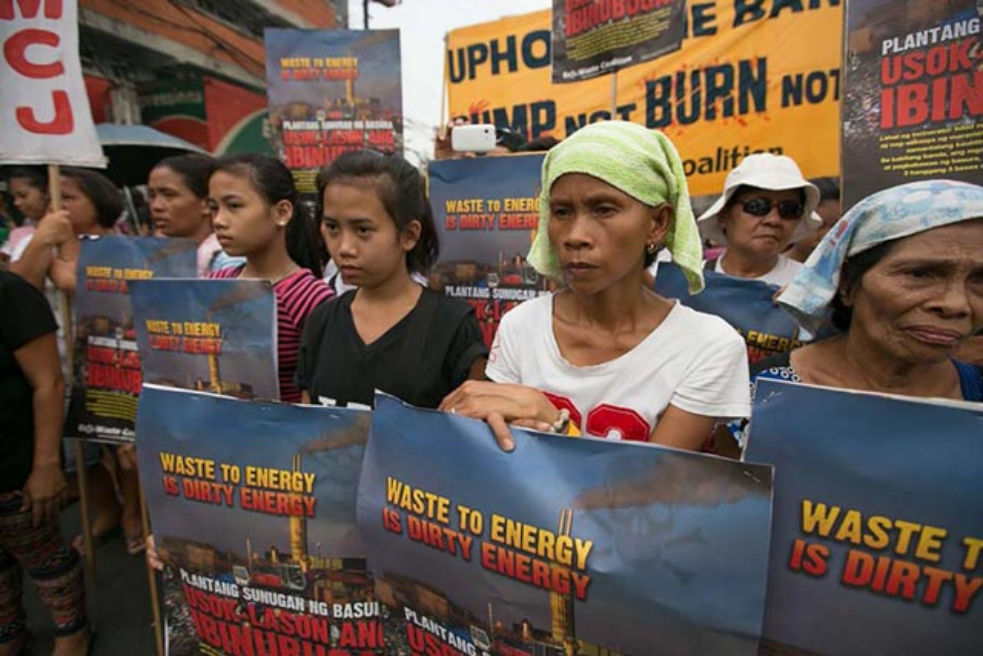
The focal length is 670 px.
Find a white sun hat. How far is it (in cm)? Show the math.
Location: (768, 180)
Opposite edges: (696, 220), (811, 183)
Span in the image = sqrt((811 - 696)^2 + (220 - 183)^2) = 121 px
Physical span ≈ 25.2 cm
Distance from the camera = focal length * physical span / span in the image = 670 * 25.2 / 121 = 139.5 cm
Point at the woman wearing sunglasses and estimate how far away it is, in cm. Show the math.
Location: (761, 218)
Opposite edges: (739, 277), (784, 155)
Span in the image = sqrt((784 - 739)^2 + (277 - 155)^2) = 130 px
Physical span ≈ 26.9 cm
Distance from the camera = focal length * physical span / span in the image = 670 * 26.9 / 130 = 138.6 cm
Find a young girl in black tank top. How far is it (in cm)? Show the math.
Location: (384, 295)
Opposite edges: (369, 151), (400, 397)
Span in the image = sqrt((400 - 369)^2 + (397 - 151)^2) = 248 px
Physical span ≈ 38.8 cm
Distance from the camera = focal length * physical span / span in the image = 670 * 38.8 / 248 = 104.8 cm
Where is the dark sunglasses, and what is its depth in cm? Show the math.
Location: (767, 205)
Opposite edges: (738, 202), (804, 211)
Span in the image = sqrt((804 - 738)^2 + (211 - 202)^2) = 67 px
Physical span ≈ 13.8 cm
Distance from the camera = focal length * physical span / span in the image = 670 * 13.8 / 67 = 138.0 cm
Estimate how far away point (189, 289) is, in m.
1.104
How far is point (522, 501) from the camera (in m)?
0.668
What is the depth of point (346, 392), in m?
1.015
